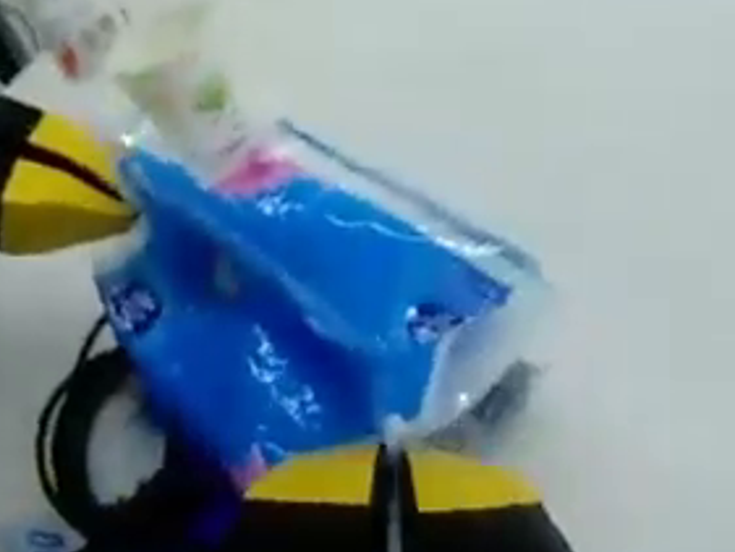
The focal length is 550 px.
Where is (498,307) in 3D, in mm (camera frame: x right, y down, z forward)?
(34, 9, 143)

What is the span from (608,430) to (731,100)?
0.634 feet

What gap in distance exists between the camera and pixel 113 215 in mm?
172

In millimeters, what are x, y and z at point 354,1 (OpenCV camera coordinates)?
(-11, -209, 389)

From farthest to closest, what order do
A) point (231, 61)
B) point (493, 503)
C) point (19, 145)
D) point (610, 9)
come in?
1. point (231, 61)
2. point (610, 9)
3. point (19, 145)
4. point (493, 503)

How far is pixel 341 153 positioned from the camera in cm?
29.3

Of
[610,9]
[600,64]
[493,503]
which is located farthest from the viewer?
[610,9]

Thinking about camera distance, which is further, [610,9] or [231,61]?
[231,61]

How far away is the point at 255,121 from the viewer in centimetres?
33.1

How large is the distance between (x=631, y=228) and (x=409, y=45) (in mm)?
194

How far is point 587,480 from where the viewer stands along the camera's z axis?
0.171 m

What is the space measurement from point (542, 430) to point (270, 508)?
12.6 centimetres

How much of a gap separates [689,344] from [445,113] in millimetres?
175

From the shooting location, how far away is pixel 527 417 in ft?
0.624

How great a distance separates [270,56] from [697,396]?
1.119ft

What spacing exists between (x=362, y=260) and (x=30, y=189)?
10.7 centimetres

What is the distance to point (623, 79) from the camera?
270 mm

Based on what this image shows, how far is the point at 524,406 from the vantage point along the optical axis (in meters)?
0.193

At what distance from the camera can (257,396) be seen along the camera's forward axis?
15.0cm

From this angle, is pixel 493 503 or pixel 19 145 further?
pixel 19 145

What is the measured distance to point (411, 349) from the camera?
138 mm

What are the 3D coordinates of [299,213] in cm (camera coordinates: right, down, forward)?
(-2.2, -2.0, 17.4)

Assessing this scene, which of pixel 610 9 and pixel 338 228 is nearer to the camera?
pixel 338 228
